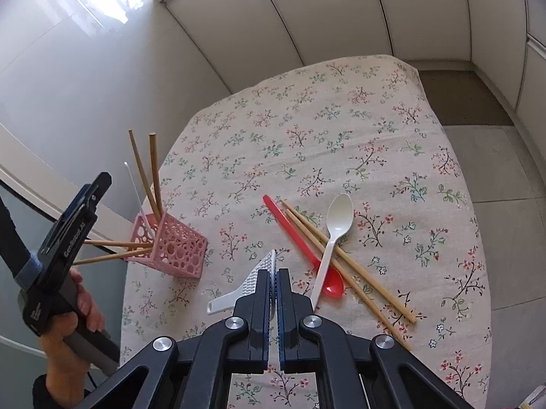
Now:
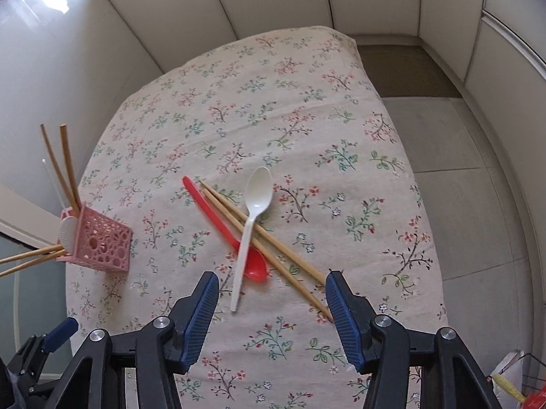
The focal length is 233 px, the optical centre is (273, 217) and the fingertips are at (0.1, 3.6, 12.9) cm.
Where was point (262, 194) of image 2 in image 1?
[343, 219]
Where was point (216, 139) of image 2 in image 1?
[296, 162]
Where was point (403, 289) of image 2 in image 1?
[458, 312]
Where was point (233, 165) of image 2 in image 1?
[314, 189]
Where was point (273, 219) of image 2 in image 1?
[351, 242]
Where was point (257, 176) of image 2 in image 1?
[338, 202]
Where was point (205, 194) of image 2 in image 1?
[287, 214]
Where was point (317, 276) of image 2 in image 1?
[387, 296]
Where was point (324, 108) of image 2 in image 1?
[397, 141]
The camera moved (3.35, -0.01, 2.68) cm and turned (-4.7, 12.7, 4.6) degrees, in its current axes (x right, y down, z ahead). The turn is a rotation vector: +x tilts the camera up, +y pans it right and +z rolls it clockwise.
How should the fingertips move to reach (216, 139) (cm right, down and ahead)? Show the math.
Match in image 1: (296, 162)
Lens distortion: too large to triangulate
Estimated depth: about 33.0 cm
Right of the camera: about -8.5 cm
Down from the camera: about -11.8 cm
From the fingertips = (right, down, depth) - fingertips = (-8.5, -11.8, 33.0) - (0.1, 3.6, 12.9) = (-8.6, -15.4, 20.1) cm
Between the fingers? no
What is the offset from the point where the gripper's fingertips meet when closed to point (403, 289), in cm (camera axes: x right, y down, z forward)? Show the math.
Match in image 1: (458, 312)
Lens distortion: too large to triangulate
Estimated depth: about 19.3 cm
Right of the camera: about 12.6 cm
Down from the camera: about 7.1 cm
From the fingertips = (right, down, depth) - fingertips = (12.6, 7.1, 19.3) - (0.1, 3.6, 12.9) = (12.5, 3.5, 6.4) cm
Between the fingers? no
